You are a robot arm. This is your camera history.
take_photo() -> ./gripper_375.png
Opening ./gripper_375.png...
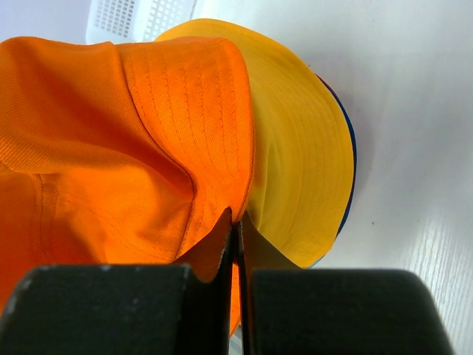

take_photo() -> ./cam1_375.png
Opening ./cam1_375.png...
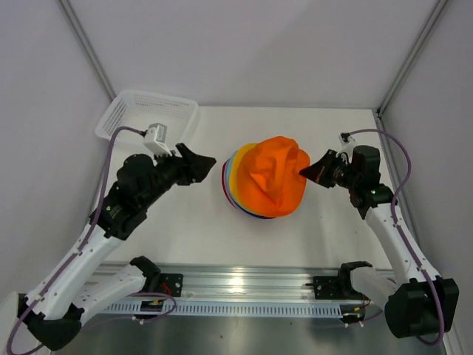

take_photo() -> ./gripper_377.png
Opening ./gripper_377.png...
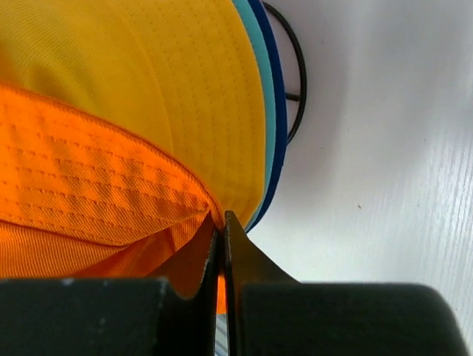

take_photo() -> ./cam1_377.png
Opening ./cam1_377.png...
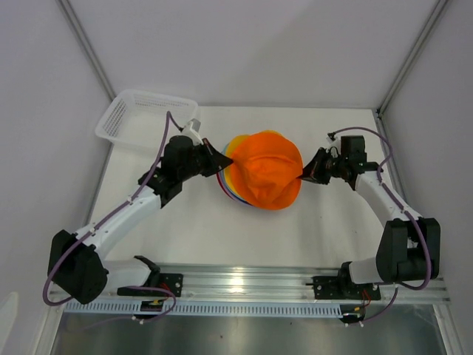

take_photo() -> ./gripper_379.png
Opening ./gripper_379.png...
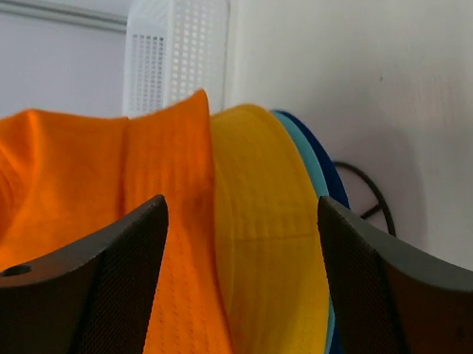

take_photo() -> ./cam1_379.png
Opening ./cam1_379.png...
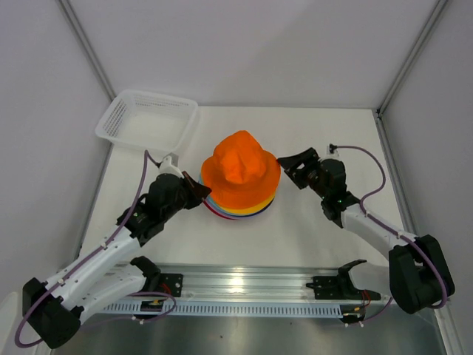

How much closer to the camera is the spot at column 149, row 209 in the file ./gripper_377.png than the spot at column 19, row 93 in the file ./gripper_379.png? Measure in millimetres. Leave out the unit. 617
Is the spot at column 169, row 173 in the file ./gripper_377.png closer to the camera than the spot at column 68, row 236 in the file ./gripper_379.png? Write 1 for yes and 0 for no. 1
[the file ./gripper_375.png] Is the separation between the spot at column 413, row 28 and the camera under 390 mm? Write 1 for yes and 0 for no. 1
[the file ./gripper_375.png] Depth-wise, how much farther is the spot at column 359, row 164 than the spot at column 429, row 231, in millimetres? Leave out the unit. 49
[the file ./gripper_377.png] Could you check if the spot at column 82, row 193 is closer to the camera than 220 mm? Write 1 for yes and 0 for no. 1
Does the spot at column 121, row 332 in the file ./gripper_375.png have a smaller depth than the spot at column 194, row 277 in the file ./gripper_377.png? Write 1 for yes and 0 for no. 1
